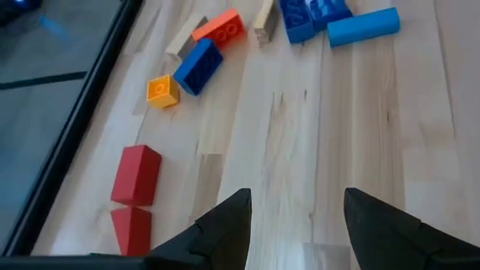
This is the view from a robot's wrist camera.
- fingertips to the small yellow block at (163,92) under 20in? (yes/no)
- yes
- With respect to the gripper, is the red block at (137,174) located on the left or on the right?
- left
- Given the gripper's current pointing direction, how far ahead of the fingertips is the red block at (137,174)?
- 16.3cm
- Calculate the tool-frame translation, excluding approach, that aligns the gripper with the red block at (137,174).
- 15.1cm left, 6.1cm down
